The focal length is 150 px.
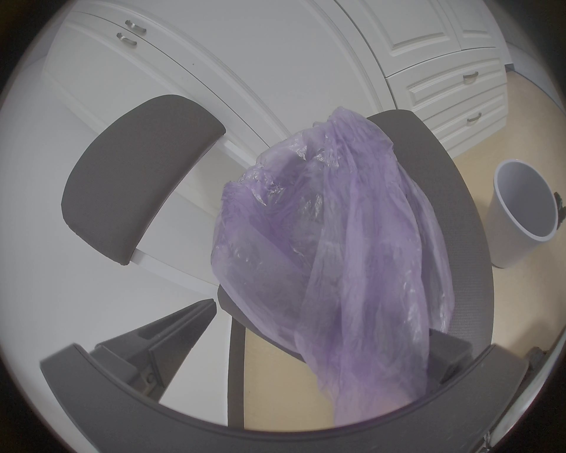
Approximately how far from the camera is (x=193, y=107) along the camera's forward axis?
0.280 metres

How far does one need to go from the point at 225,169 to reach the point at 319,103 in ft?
1.147

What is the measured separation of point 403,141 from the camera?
0.500 feet

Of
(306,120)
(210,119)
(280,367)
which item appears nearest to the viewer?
(210,119)

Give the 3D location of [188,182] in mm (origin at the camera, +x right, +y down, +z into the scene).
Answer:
(-361, -169, 515)

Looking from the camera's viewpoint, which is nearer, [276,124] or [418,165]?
[418,165]

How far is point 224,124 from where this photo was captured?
374 mm

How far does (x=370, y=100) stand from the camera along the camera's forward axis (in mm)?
314

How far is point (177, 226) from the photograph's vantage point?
0.682 m

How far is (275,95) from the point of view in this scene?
12.74 inches

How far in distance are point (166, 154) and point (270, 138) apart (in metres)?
0.288

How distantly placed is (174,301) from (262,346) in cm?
45.3

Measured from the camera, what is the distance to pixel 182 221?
67.6 cm

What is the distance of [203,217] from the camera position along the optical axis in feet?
2.199

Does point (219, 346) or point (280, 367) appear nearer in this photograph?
point (280, 367)

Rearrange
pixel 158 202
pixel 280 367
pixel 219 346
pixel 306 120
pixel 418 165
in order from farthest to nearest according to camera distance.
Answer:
pixel 219 346 → pixel 280 367 → pixel 306 120 → pixel 158 202 → pixel 418 165

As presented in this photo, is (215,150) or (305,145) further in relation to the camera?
(215,150)

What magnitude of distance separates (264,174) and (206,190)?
395 mm

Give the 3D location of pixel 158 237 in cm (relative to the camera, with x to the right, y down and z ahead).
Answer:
(-58.5, 4.8, 59.6)

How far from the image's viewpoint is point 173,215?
0.645 m

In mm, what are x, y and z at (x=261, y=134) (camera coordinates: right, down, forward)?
(-62, -272, 406)

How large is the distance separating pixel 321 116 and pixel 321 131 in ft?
0.698

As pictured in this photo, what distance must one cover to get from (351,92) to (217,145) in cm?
39.2
